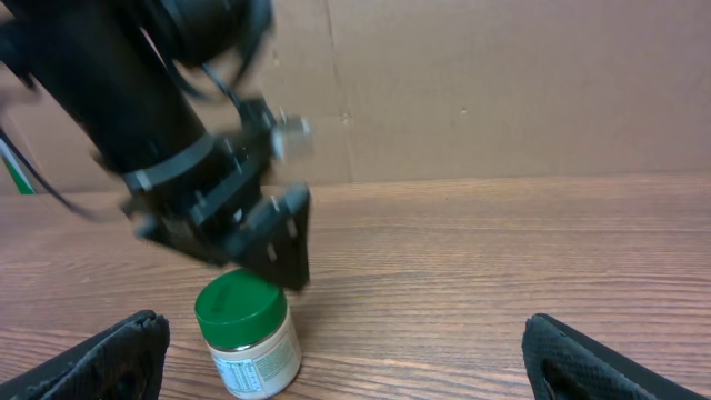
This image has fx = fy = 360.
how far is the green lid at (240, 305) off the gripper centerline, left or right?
Should be 8.3 centimeters left.
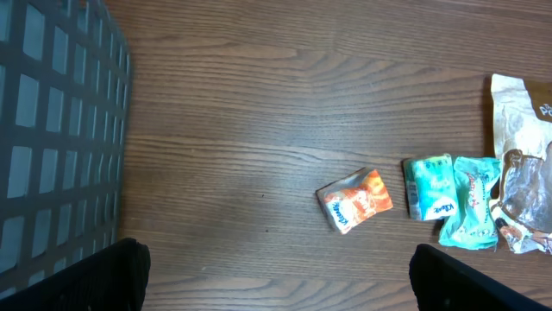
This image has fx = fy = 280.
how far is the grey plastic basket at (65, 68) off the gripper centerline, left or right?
Should be 13.2 centimeters left.
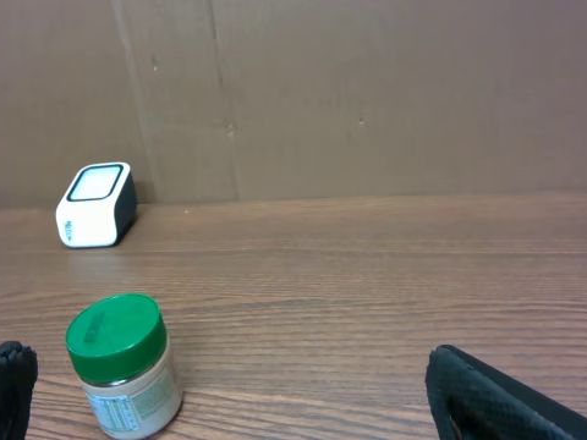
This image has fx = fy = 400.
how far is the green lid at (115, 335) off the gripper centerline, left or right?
Should be 8.3 centimeters left.
